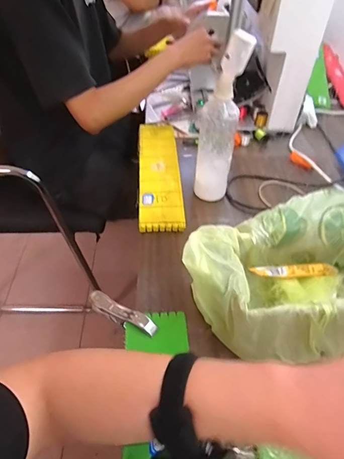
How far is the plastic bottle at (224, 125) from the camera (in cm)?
55.5
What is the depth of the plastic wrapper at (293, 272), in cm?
43.9
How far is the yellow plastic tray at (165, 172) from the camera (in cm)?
69.0
